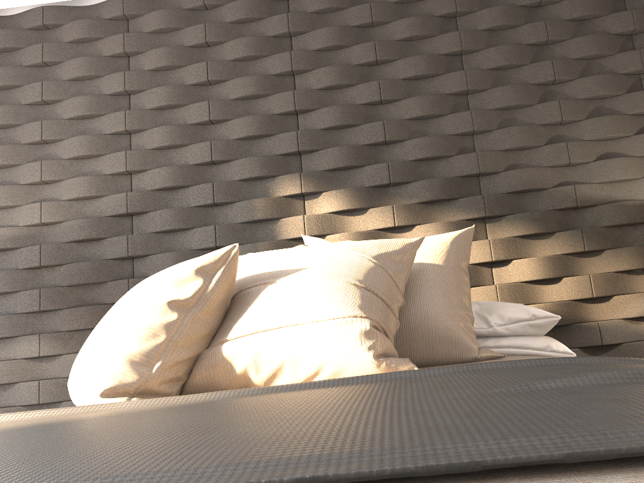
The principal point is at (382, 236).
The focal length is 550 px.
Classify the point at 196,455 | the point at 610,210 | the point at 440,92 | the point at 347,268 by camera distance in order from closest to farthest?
the point at 196,455, the point at 347,268, the point at 610,210, the point at 440,92

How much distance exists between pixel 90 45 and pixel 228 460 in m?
2.80

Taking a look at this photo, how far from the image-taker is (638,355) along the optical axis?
229cm

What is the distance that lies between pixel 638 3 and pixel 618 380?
2.45m

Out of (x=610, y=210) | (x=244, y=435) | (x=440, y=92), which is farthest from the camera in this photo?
(x=440, y=92)

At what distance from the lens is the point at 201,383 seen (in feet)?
4.41

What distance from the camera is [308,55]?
8.58 ft

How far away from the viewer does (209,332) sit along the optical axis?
139cm

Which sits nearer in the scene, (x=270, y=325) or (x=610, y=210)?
(x=270, y=325)

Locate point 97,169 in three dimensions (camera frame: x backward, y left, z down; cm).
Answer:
(-258, 133, -31)

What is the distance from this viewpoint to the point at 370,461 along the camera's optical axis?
1.51 ft

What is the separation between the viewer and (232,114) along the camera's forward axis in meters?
2.58

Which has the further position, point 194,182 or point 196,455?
point 194,182

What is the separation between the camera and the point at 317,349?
4.26 ft

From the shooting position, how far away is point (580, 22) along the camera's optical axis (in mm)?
2602

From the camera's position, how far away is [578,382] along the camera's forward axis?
0.71 m

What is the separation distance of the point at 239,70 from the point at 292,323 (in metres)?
1.71

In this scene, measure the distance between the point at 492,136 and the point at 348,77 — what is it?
0.72 metres

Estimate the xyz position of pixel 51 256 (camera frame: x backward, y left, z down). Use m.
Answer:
(-2.49, 1.49, 0.09)

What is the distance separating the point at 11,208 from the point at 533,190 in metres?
2.40

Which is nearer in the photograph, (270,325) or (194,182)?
(270,325)

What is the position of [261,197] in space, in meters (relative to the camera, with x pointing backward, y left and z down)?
(-2.52, 0.55, -0.18)

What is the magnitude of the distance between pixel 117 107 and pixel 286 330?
1.87m
